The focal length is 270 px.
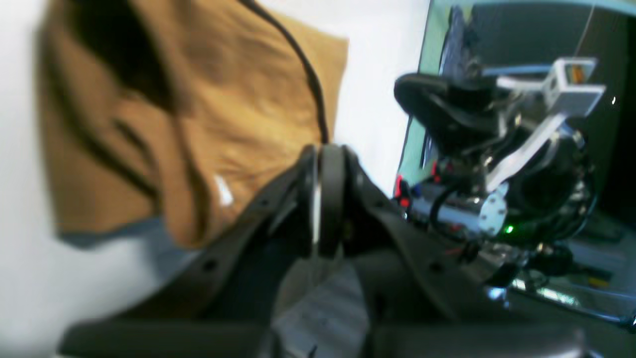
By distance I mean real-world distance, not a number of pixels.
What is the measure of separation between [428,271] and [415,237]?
0.47 inches

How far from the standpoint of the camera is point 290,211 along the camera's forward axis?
8.7 cm

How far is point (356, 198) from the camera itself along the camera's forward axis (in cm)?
9.1

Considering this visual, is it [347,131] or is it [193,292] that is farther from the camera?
[347,131]

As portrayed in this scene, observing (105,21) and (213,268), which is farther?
(105,21)

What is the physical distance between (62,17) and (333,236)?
0.15 metres

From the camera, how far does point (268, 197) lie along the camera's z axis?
90mm

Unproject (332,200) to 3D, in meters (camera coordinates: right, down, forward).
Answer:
(0.003, 0.007, 0.098)

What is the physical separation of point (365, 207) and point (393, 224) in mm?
11

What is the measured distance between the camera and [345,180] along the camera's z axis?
0.10m

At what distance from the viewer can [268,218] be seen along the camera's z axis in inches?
3.17

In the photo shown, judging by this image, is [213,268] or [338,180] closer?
[213,268]

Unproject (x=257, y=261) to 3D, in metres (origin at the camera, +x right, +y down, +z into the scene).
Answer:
(-0.018, 0.022, 0.075)

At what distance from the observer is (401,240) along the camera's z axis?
0.234ft

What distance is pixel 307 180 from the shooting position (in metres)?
0.09

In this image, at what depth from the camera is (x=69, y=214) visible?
0.14 meters

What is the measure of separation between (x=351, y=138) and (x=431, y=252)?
355mm

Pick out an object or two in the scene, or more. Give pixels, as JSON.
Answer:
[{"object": "white tag", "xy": [222, 190]}, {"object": "T-shirt", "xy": [198, 124]}]
